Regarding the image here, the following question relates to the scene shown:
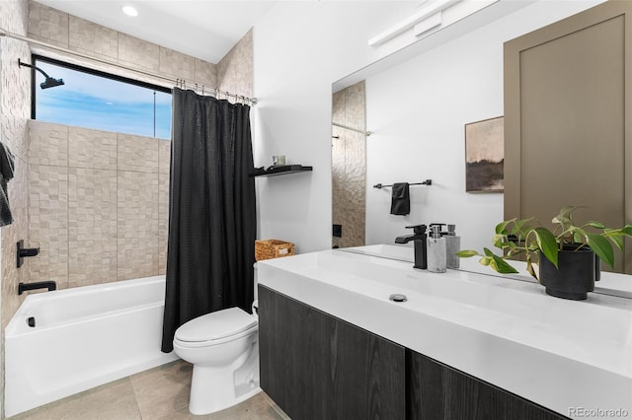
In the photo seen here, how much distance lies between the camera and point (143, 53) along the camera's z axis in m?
2.60

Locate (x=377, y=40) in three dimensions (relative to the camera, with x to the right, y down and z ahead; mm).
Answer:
(300, -824, 1373)

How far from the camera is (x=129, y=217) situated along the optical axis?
2545mm

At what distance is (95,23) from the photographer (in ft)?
7.77

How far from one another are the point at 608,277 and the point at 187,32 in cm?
314

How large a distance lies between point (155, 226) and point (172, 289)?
0.90 metres

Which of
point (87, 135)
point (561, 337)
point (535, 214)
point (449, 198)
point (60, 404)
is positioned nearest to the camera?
point (561, 337)

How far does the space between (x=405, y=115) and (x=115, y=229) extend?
254 centimetres

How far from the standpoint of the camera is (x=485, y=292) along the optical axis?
2.91 ft

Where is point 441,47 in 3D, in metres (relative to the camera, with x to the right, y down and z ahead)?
(0.52, -0.67, 1.17)

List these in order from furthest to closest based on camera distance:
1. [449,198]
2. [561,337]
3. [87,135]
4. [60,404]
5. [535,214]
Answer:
[87,135] → [60,404] → [449,198] → [535,214] → [561,337]

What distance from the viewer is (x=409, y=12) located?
1.27 meters

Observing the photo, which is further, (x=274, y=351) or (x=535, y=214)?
(x=274, y=351)

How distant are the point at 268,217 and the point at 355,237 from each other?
102 centimetres

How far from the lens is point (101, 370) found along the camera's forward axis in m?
1.87

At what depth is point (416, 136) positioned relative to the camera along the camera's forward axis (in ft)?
4.10

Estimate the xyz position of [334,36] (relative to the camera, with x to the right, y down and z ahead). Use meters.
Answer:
(0.11, -1.02, 1.65)

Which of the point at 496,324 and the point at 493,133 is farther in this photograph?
the point at 493,133

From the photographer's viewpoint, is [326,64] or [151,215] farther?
[151,215]

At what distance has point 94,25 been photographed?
7.77 feet

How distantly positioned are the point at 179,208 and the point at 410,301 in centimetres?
178

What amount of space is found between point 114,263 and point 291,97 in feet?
6.85

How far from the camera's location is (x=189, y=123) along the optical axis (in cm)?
210
